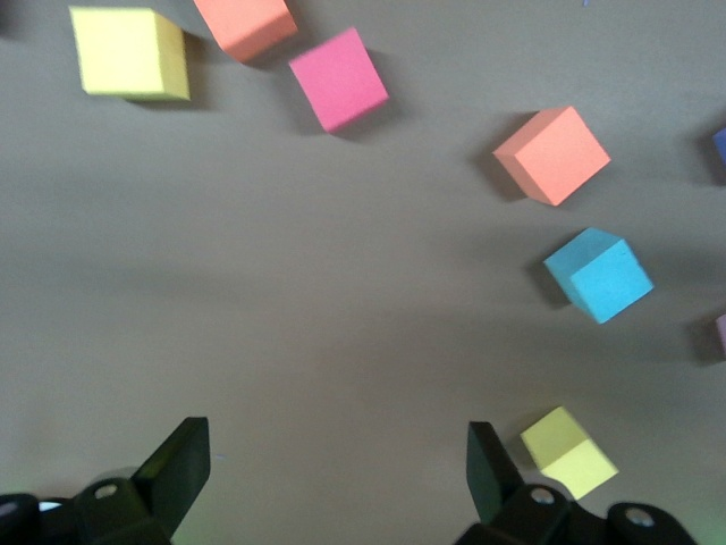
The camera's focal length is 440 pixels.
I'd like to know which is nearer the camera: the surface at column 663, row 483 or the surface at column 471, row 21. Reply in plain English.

It's the surface at column 471, row 21.

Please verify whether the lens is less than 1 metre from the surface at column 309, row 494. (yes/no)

yes

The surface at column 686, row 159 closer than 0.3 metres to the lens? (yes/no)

no

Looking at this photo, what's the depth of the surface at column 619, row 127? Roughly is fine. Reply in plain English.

0.43 metres, roughly.

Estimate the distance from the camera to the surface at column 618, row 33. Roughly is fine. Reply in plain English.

Its depth is about 0.40 metres.

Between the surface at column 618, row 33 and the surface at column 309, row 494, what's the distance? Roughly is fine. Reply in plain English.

Best guess: 0.60 metres.

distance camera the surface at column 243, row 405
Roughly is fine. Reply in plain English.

About 0.51 metres.

